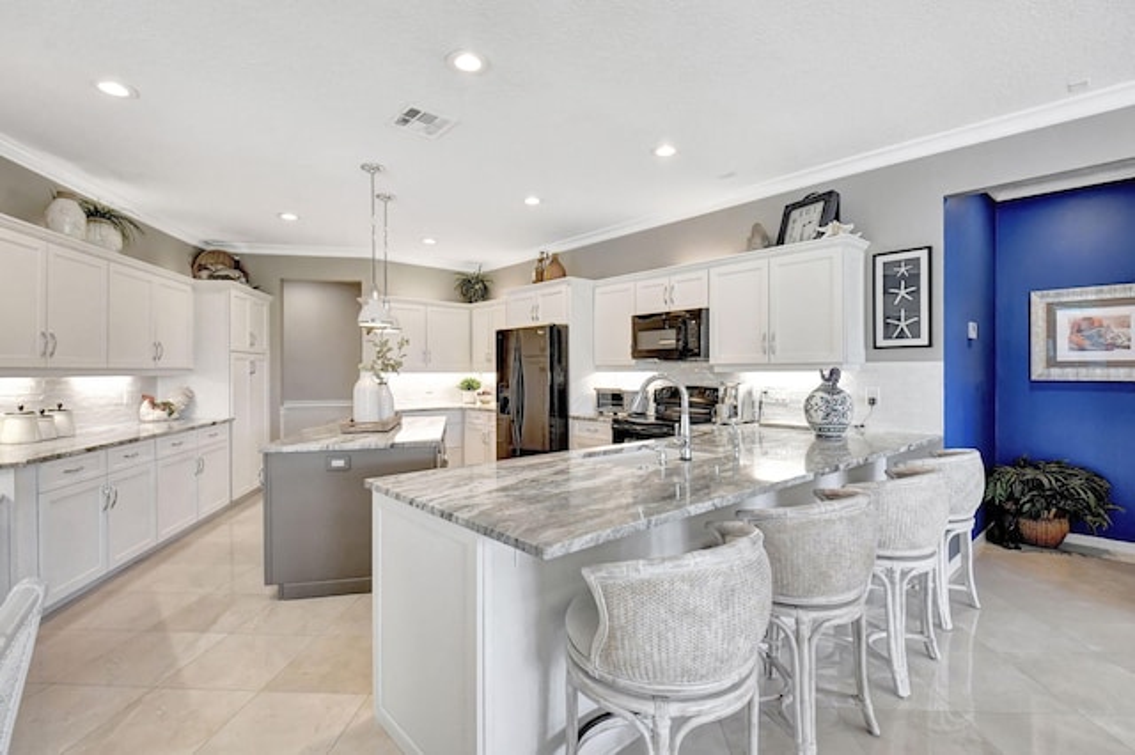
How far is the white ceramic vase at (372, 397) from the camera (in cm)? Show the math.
Edges: (369, 370), (369, 423)
Actual span ≈ 35.5 cm
Span in pixels = 423 - 370 = 53 px
Focal length ≈ 540 px
Distance = focal length × actual span / span in pixels = 540 × 35.5 / 53 = 361.7 cm
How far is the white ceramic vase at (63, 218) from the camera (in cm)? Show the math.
Edges: (65, 192), (65, 235)
Actual span ≈ 28.1 cm
Span in pixels = 235 - 192 = 43 px
Distance = focal length × actual span / span in pixels = 540 × 28.1 / 43 = 352.9 cm
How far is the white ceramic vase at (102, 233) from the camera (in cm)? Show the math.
Edges: (86, 228), (123, 240)
Actual span ≈ 27.6 cm
Span in pixels = √((123 - 86)² + (240 - 228)²) = 39 px
Distance = focal length × actual span / span in pixels = 540 × 27.6 / 39 = 382.2 cm
